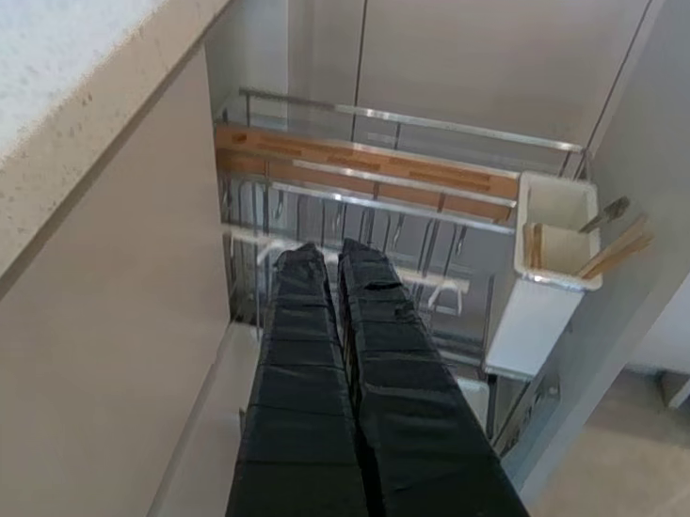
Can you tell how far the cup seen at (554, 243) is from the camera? About 63.1 centimeters.
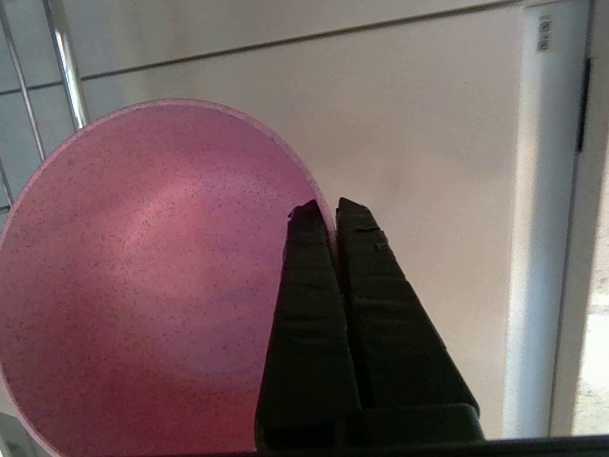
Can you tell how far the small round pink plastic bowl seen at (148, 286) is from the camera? About 18.6 centimeters.
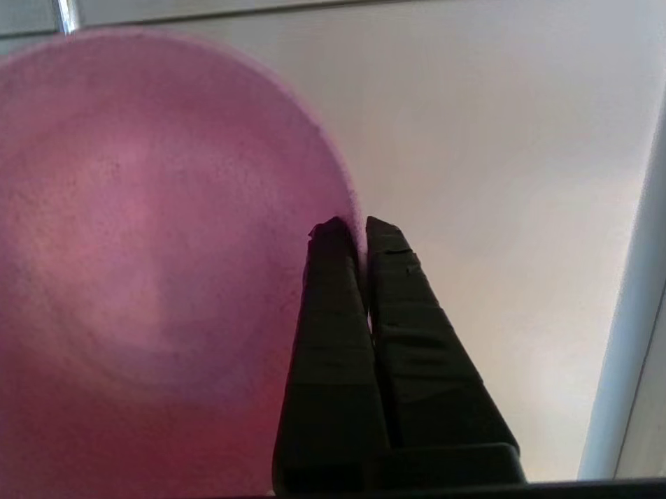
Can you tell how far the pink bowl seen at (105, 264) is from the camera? About 18.2 centimeters.
